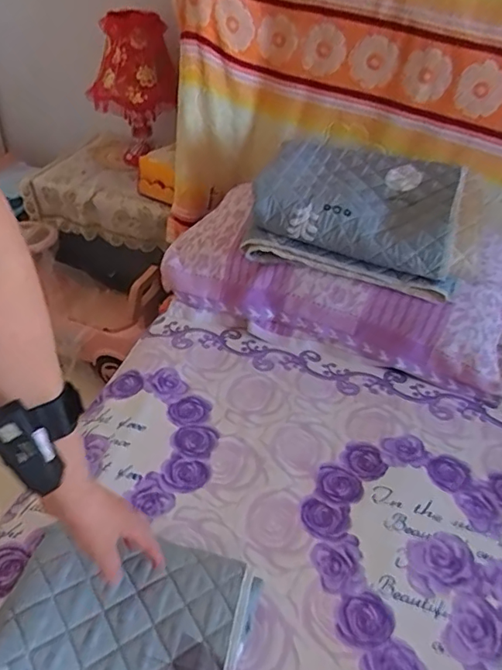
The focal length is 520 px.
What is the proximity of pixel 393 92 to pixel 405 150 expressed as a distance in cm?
11.8

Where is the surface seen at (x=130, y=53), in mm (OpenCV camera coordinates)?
(-291, -679, 1263)

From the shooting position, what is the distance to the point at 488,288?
925 millimetres

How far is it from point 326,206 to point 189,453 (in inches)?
17.87

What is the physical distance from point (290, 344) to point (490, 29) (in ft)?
2.026

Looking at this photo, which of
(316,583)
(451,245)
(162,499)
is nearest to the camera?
(316,583)

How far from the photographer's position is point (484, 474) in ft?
2.609

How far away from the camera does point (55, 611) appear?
53.5 cm

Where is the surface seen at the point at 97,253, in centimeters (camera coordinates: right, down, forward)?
(-45.5, -24.3, 155.7)

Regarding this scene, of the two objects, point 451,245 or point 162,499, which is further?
point 451,245

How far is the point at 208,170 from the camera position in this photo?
3.885 ft

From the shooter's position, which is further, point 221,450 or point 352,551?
point 221,450

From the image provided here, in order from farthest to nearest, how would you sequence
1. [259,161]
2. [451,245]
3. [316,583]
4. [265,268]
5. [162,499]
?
[259,161] → [265,268] → [451,245] → [162,499] → [316,583]

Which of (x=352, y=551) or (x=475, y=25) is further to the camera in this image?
(x=475, y=25)

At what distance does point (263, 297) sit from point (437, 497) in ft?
1.455

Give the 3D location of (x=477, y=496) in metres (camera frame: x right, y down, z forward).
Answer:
(0.332, 0.236, 0.767)

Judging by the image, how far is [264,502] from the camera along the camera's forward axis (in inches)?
28.88

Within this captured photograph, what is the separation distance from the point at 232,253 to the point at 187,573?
1.862 feet

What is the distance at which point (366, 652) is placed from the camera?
593 mm

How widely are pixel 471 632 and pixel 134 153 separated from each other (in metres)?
1.367

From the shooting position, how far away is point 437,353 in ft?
2.956

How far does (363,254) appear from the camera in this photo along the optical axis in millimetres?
872

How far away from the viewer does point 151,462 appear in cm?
76.8
